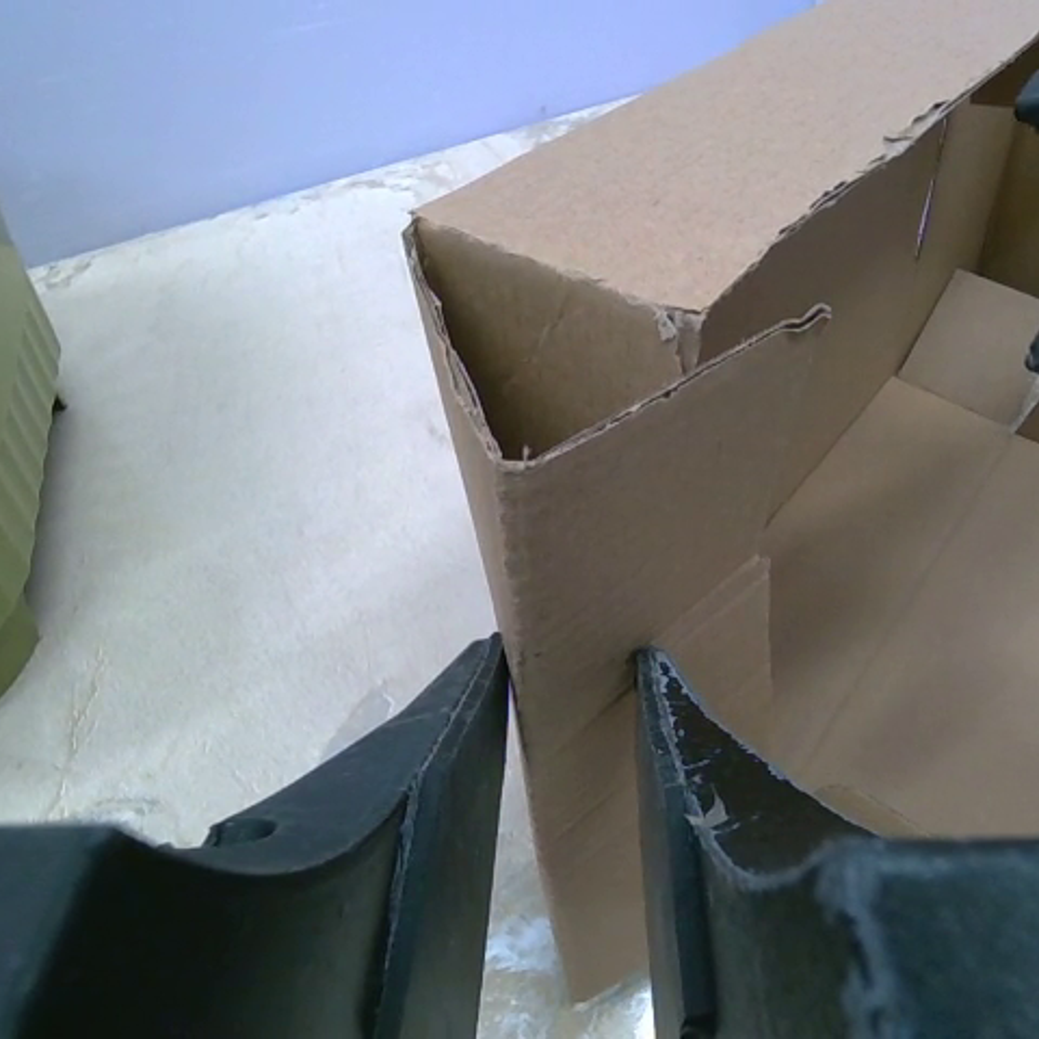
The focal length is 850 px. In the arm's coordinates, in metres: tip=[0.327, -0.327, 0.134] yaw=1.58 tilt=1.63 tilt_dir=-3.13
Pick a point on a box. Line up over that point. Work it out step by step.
Box: pixel (680, 498)
Going straight down, the gripper lands at: (594, 924)
Error right in the image ≈ 0.018 m
Error up in the image ≈ 0.004 m
Image right, in the arm's axes = (cos(yaw), sin(yaw)) = (cos(1.58), sin(1.58)) = (-0.009, 1.000)
Image up, in the arm's axes = (-sin(yaw), cos(yaw)) = (-1.000, -0.009)
Move = error right × image right + error up × image up = 0.018 × (-0.009, 1.000) + 0.004 × (-1.000, -0.009) = (-0.004, 0.018) m
Goal = tip + move = (0.327, -0.327) + (-0.004, 0.018) = (0.323, -0.309) m
Length of the move = √((-0.004)² + 0.018²) = 0.018 m
Already lined up (within 0.02 m)? 0.018 < 0.02, so yes
